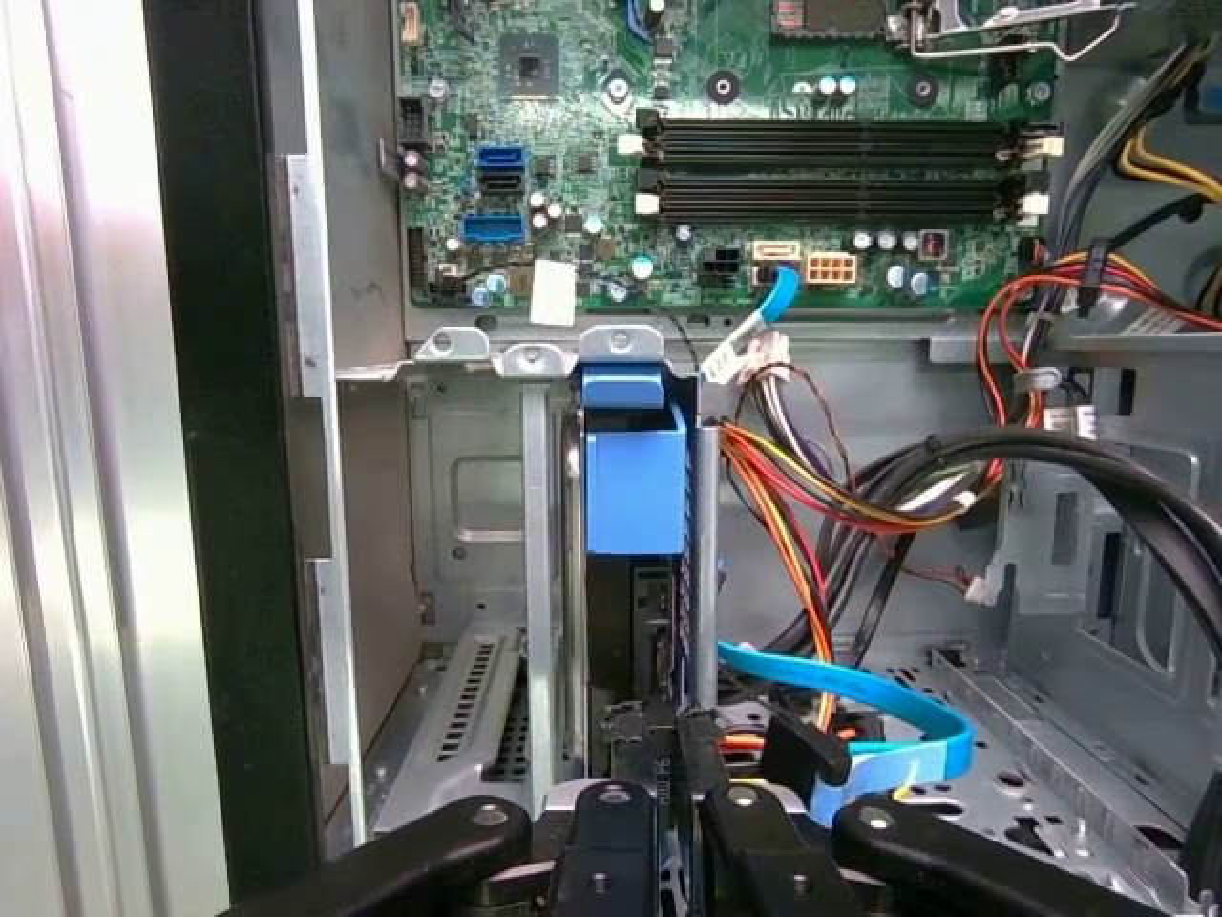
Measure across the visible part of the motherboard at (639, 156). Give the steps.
Actual span ≈ 23.8 cm
Edge pixels: (400, 156), (1047, 156)
Span in pixels = 1047 − 400 = 647 px
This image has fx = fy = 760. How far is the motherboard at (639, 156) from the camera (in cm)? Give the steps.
Depth = focal length × actual span / span in pixels = 760 × 23.8 / 647 = 28.0 cm
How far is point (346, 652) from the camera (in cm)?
15.4
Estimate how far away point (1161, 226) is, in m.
0.303
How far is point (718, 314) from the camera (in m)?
0.302
